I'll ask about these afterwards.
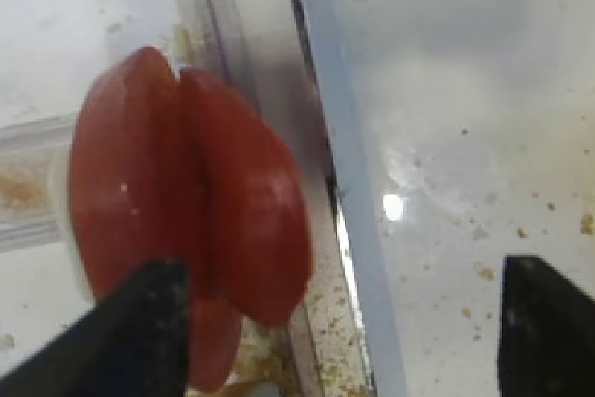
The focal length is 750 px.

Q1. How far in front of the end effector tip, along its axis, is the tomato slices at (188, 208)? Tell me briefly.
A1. Around 48 millimeters forward.

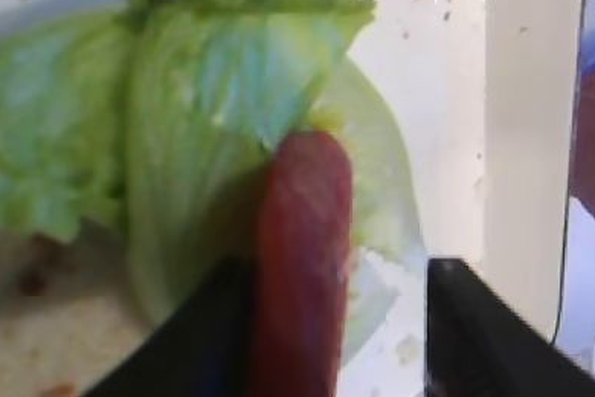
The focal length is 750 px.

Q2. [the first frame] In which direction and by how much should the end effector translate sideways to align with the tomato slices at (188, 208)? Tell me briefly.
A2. 34 millimeters to the left, approximately.

